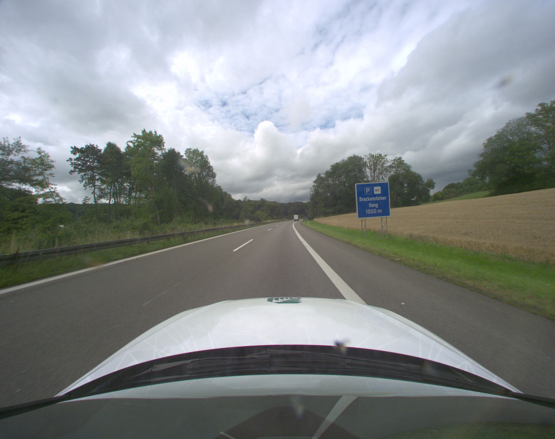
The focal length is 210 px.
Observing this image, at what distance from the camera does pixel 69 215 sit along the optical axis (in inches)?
1120

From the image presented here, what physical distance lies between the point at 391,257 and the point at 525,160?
68.0 m

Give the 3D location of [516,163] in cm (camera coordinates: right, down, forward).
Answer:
(5617, -1292, 4969)

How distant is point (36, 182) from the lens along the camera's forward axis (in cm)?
1844

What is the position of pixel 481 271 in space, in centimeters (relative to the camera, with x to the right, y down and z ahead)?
(482, 127, 500)

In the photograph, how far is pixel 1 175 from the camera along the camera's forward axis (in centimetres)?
1603

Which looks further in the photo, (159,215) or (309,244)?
(159,215)

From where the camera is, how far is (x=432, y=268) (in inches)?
235

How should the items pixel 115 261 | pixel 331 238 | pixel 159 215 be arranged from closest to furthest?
pixel 115 261
pixel 331 238
pixel 159 215

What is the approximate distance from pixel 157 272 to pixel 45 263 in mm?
3383

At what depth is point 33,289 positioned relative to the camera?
4890mm

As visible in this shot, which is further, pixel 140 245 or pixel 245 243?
pixel 245 243

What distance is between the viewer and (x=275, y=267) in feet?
21.6

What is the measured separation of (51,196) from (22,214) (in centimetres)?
548

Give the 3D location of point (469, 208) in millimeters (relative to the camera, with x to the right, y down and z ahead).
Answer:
(26878, -1343, 29595)

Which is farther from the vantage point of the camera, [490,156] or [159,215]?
[490,156]

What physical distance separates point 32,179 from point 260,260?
23.9 metres

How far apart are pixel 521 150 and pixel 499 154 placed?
12.8ft

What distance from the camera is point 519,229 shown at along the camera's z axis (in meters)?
12.5

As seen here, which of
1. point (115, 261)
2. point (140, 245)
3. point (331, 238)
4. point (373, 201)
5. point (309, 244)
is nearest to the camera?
point (115, 261)

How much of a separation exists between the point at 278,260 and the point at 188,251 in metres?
5.18

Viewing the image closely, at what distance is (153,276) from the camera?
18.7 feet

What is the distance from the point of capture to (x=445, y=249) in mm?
11494
